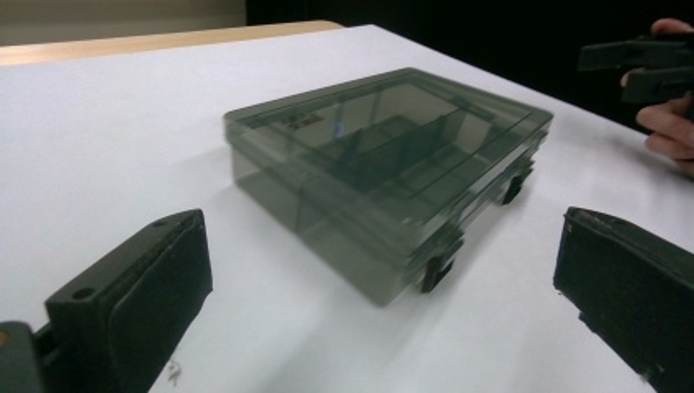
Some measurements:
1. how far is pixel <676, 241> from pixel <532, 323> in real life
Answer in mm. A rough figure will do. Spell it out.
one hundred eighty-four millimetres
2. is pixel <547, 236> more distant from the lens than pixel <619, 377>
yes
3. How far does pixel <676, 241> lie from the point of view of this shot? Answer in mm. A rough figure will do. Spell it out.
two hundred seventy-six millimetres
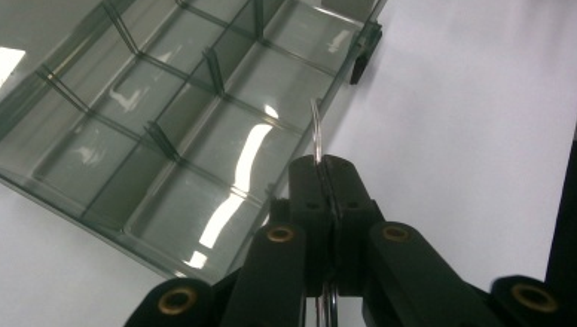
4. how far is pixel <162, 12> from pixel <58, 146> in real life
Answer in mm. A rough figure will do. Spell it out.
one hundred seven millimetres
5. is pixel <332, 272> more distant from the lens than pixel <445, 183>
no
6. How far does pixel <372, 118> lie from the point of view of this shot? Answer in mm. A rough figure will do. Spell it out.
two hundred four millimetres
